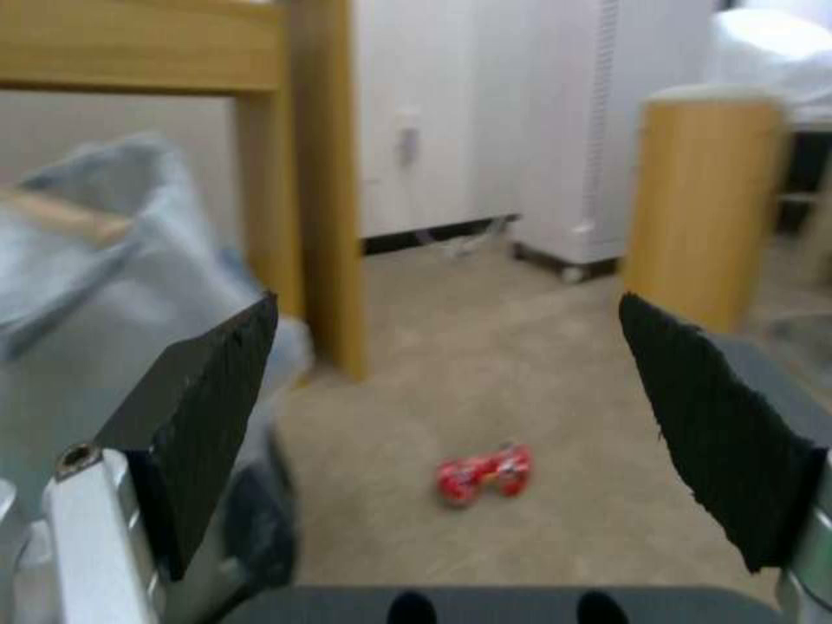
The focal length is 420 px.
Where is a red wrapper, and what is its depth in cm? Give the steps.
Position in the image: (484, 471)
Edges: (436, 485), (531, 467)
Size in pixels = √((531 − 436)² + (485 − 467)²) = 97 px
Actual size ≈ 13.3 cm
Depth = focal length × actual size ÷ size in pixels = 420 × 13.3 ÷ 97 = 57.6 cm
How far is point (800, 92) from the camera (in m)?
1.570
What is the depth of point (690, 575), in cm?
49.7
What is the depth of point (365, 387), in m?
0.796
